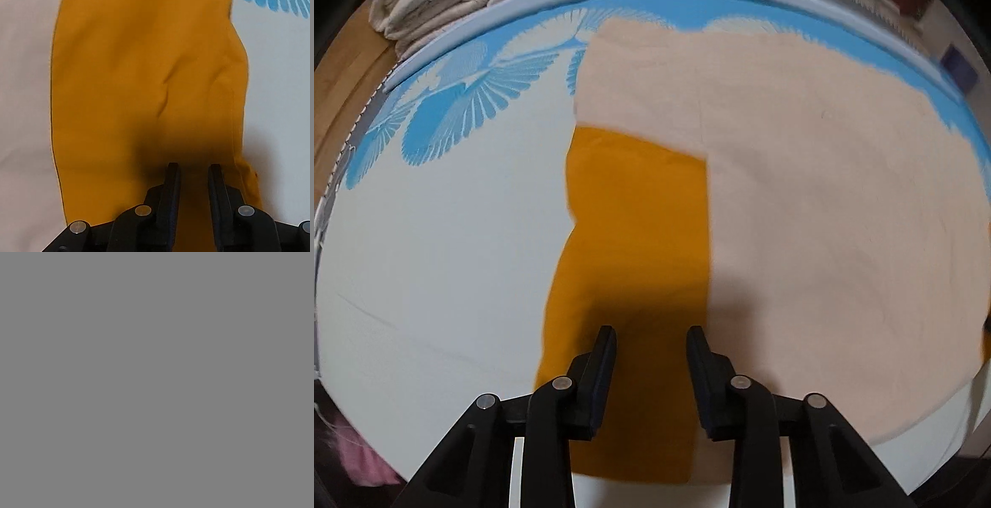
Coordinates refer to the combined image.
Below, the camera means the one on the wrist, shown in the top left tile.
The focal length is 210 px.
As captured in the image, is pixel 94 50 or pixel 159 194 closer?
pixel 159 194

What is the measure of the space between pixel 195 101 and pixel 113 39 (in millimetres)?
73

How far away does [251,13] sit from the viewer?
16.1 centimetres

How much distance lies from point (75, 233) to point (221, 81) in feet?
0.41

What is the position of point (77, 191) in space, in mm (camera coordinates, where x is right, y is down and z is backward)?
(-51, 41, -127)

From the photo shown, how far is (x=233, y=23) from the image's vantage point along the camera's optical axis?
0.16m

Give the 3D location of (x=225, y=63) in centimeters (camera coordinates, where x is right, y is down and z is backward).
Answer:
(5.0, -4.5, -14.1)

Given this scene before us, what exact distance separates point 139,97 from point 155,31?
0.174ft

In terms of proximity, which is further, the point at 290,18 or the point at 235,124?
the point at 290,18

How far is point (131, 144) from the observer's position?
0.13 metres

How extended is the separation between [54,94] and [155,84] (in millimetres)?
72

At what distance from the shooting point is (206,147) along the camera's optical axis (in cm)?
13.0

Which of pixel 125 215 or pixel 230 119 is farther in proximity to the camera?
pixel 230 119

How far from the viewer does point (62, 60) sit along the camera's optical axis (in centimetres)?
14.5

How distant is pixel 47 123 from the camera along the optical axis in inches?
5.38

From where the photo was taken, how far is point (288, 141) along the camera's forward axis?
142 mm

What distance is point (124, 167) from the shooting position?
0.417ft
